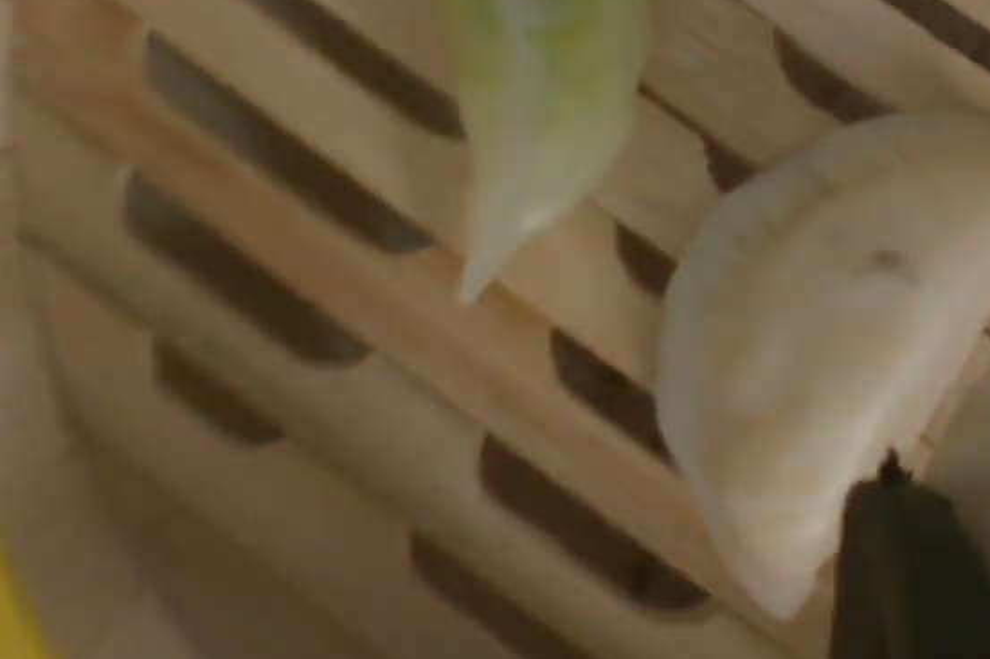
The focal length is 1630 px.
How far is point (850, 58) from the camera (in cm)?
18.4
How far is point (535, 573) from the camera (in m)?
0.19
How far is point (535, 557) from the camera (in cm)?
18.9
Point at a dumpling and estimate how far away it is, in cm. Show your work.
Pixel: (854, 261)
Edge pixels: (701, 504), (944, 115)
Size in pixels = √((944 - 701)² + (504 - 115)²) = 459 px
Physical size ≈ 5.0 cm
Depth = focal length · physical size / size in pixels = 1630 · 5.0 / 459 = 17.8 cm
